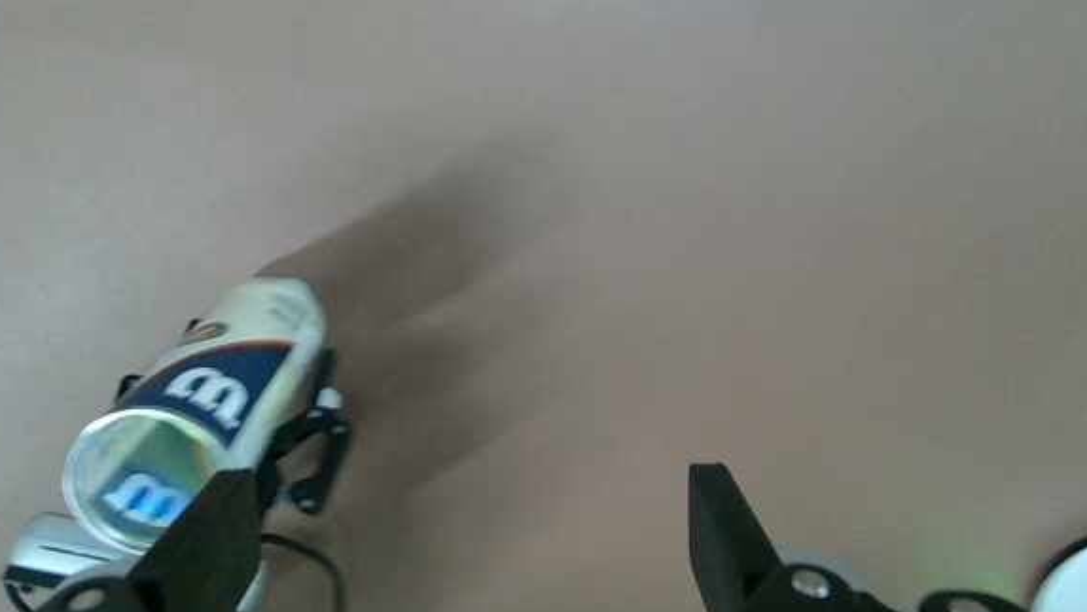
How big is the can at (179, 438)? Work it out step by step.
Real size ≈ 19.5 cm
Edge pixels: (85, 527), (319, 306)
Size in the image = √((319 - 85)² + (527 - 306)²) = 322 px
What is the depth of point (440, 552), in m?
0.583
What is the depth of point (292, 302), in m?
0.485
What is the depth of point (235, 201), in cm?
51.0
